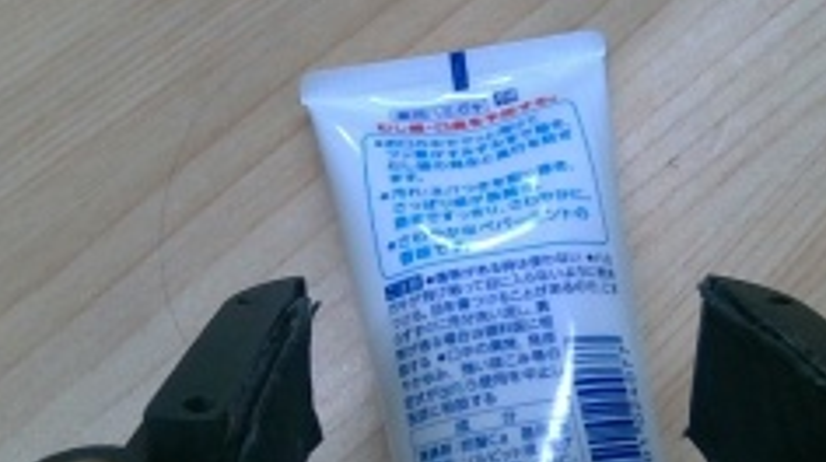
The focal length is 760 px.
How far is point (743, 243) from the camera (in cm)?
15.2
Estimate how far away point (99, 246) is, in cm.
15.8
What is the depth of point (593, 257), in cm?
12.9
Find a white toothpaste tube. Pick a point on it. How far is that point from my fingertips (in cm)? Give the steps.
Where the fingertips would meet: pixel (489, 341), depth ≈ 11.4 cm
White toothpaste tube: pixel (467, 141), depth ≈ 14.5 cm
Forward = object depth - fingertip depth = 14.5 - 11.4 = 3.1 cm
Right of the fingertips ≈ -0.1 cm
Down from the fingertips ≈ -3.6 cm
Total distance = √(forward² + right² + down²) = √(3.1² + (-0.1)² + (-3.6)²) = 4.8 cm
